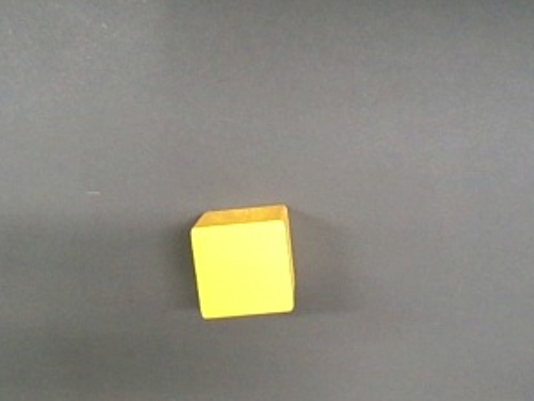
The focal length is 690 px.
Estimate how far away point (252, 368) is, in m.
0.423
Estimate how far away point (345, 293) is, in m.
0.412
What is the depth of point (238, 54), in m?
0.390
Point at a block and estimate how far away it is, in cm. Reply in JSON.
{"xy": [240, 247], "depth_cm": 35.7}
